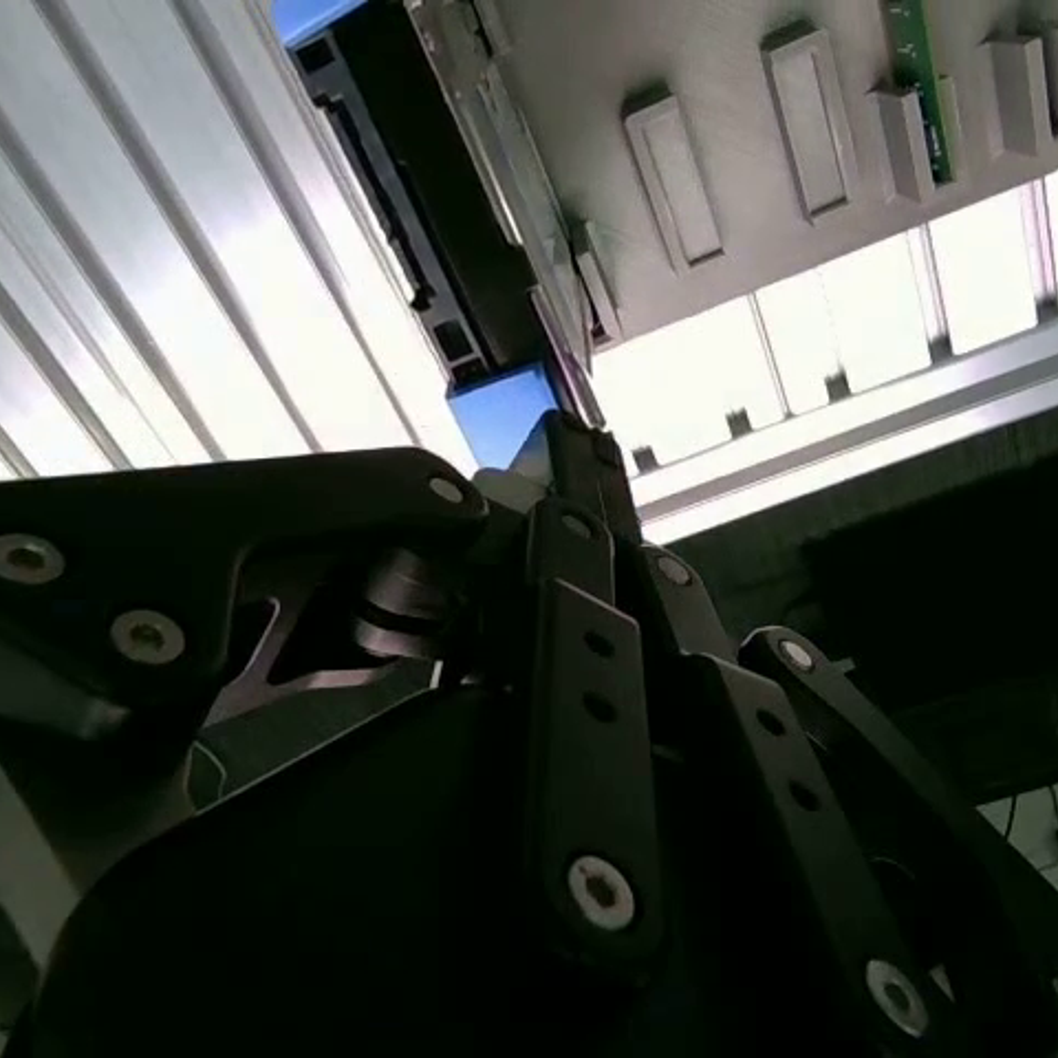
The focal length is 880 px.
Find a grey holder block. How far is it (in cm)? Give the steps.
Pixel: (801, 65)
Opposite edges: (782, 130), (845, 115)
Size in pixels = sqrt((845 - 782)^2 + (130 - 115)^2) = 65 px
Physical size ≈ 1.9 cm
Distance from the camera = focal length * physical size / size in pixels = 880 * 1.9 / 65 = 25.7 cm
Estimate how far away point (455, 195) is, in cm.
15.6
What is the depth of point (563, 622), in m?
0.094
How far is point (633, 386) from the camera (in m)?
0.340
